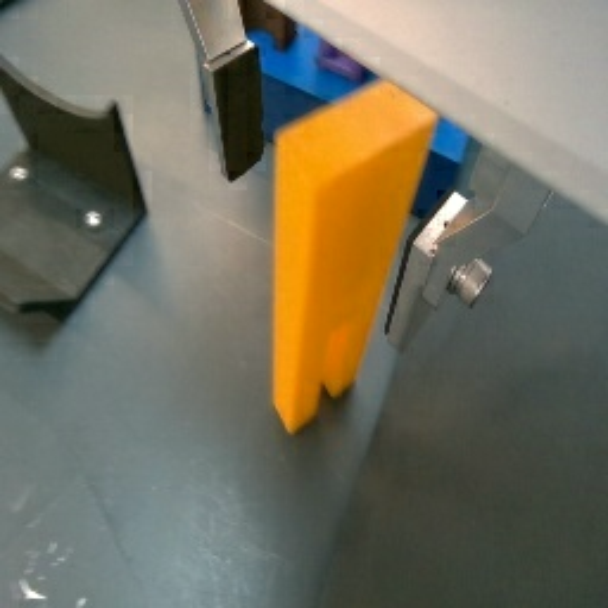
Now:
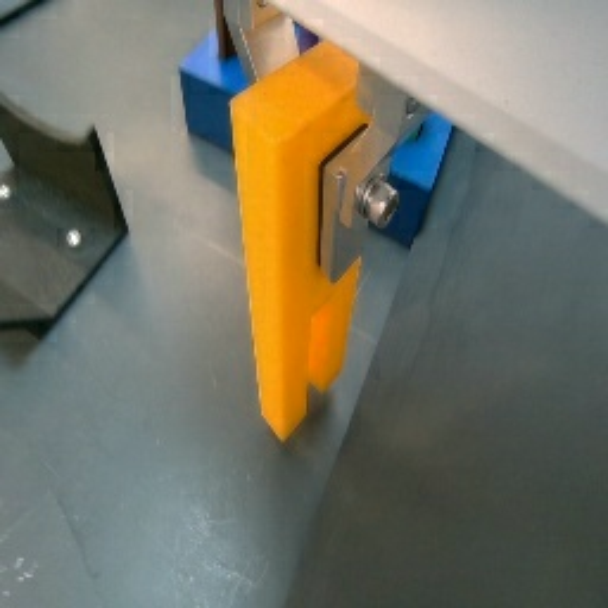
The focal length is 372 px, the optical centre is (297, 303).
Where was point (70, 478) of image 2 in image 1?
[99, 462]
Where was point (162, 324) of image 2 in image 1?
[187, 305]
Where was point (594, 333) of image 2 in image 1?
out of view
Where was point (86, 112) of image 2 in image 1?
[99, 93]
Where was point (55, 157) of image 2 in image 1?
[74, 136]
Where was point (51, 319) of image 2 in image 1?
[73, 300]
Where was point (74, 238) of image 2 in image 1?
[93, 219]
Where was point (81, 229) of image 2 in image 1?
[100, 210]
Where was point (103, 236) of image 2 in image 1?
[122, 217]
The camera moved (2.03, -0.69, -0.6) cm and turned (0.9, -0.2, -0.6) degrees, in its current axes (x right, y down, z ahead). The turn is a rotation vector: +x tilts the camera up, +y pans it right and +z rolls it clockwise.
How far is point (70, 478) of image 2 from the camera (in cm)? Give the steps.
Match in image 1: (99, 462)
Lens distortion: small, but non-square pixels can throw off triangulation
Estimated depth ≈ 21.8 cm
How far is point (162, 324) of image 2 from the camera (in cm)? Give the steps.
Match in image 1: (187, 305)
Lens distortion: small
With the camera's turn undone = (187, 305) rotated by (-0.9, 0.2, 0.6) degrees = (188, 310)
Parallax in x = 188 - 162 = 26 px
Pixels from centre = 188 - 297 = -109 px
Depth = (focal length * move right - pixels from centre * move ahead) / parallax = (372 * 2.03 - (-109) * (-0.6)) / 26 = (755.16 - 65.4) / 26 = 689.76 / 26 = 26.5 cm
